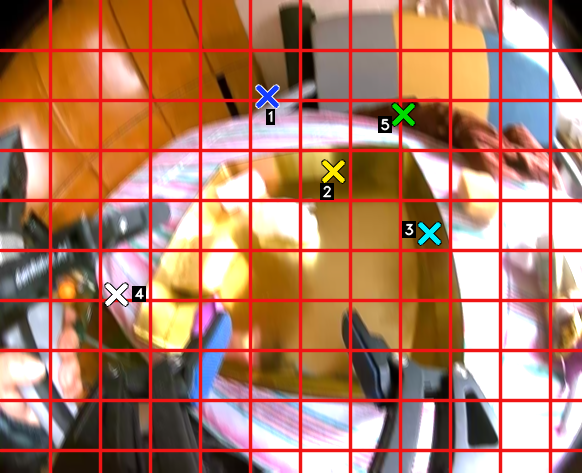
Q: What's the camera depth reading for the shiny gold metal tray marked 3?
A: The camera is 18.6cm from the shiny gold metal tray marked 3.
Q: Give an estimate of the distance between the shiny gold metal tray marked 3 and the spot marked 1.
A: Best guess: 146.0cm.
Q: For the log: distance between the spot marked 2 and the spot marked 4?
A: It's about 39.3cm.
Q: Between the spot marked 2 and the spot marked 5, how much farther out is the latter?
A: Something like 6.0cm.
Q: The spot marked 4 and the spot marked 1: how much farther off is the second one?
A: My estimate is 91.3cm.
